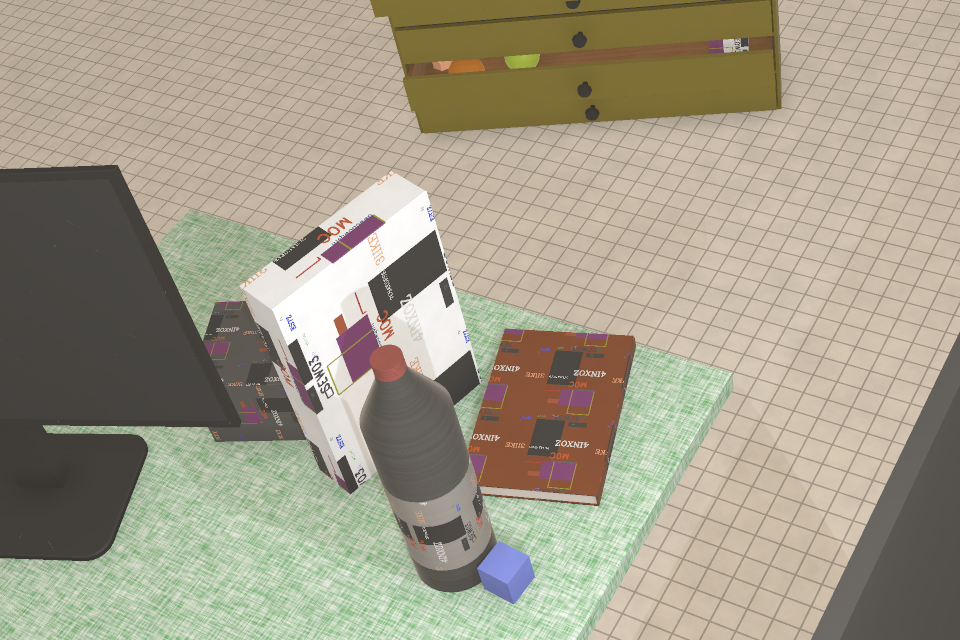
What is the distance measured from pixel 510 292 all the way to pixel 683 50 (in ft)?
2.055

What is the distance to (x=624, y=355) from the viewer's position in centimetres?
165.1

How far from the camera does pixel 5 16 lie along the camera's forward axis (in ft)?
12.006

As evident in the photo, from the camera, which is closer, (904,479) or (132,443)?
(904,479)

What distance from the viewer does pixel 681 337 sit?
2.534 meters

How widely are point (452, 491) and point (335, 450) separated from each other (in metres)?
0.208

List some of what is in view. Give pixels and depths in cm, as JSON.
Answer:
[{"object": "cube", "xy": [506, 572], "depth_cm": 146.3}, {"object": "bottle", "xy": [426, 473], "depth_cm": 136.3}]

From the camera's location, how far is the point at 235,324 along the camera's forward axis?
1.685 m

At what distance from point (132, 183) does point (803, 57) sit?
4.585ft

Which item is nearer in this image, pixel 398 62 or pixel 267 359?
pixel 267 359

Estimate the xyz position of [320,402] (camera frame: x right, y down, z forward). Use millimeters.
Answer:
(-162, 84, 1510)

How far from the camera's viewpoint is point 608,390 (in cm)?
162.2

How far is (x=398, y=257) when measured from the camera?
1493 millimetres

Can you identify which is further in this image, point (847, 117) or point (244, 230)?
point (847, 117)

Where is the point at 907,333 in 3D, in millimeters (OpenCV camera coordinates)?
(701, 22, 2447)

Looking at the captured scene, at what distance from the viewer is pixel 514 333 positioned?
5.596 feet

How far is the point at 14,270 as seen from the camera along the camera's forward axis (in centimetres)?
139.5

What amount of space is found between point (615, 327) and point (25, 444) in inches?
47.34
